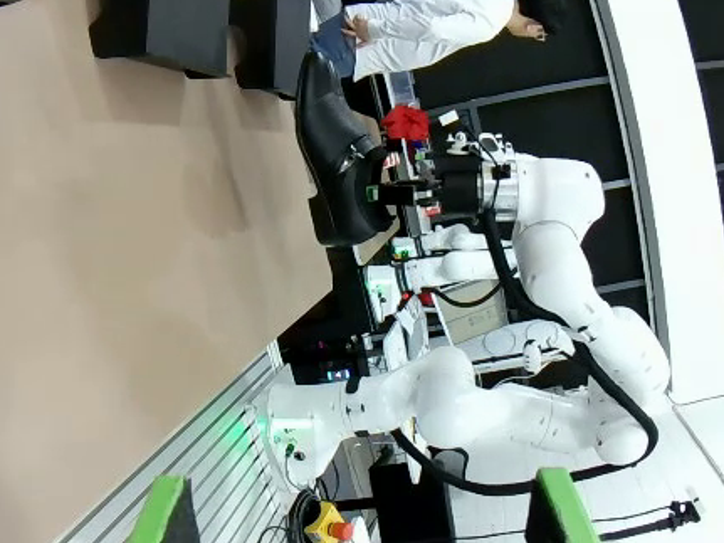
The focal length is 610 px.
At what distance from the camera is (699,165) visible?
12.179 ft

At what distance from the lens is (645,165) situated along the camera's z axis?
381.3 cm

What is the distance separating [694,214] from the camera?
12.402ft

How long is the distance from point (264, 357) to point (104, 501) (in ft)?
1.821

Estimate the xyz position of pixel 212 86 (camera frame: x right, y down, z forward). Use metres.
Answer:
(-0.220, -0.275, 0.859)

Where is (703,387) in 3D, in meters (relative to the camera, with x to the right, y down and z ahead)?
(2.524, 0.819, 3.964)

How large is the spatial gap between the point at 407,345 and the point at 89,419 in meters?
2.318

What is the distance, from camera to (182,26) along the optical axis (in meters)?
0.621

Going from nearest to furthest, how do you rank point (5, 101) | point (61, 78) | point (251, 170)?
point (5, 101)
point (61, 78)
point (251, 170)

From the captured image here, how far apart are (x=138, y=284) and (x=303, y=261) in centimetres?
55.5

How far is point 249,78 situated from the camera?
96.7cm

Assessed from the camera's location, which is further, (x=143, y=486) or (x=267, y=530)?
(x=267, y=530)

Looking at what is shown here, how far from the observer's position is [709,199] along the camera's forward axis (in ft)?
12.262

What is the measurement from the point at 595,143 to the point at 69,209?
4248 mm

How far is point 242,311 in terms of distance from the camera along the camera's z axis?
2.664 ft

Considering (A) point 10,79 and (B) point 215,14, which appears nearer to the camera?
(A) point 10,79

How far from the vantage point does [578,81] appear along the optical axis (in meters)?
4.057

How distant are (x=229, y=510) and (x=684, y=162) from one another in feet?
12.757

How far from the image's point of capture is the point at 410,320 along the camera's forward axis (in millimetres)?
2879

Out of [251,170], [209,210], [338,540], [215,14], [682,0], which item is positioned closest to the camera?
[215,14]

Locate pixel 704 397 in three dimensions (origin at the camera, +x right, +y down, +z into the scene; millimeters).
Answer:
(2552, 898, 3973)

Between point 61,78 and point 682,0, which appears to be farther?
point 682,0

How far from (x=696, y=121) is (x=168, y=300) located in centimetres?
406.5
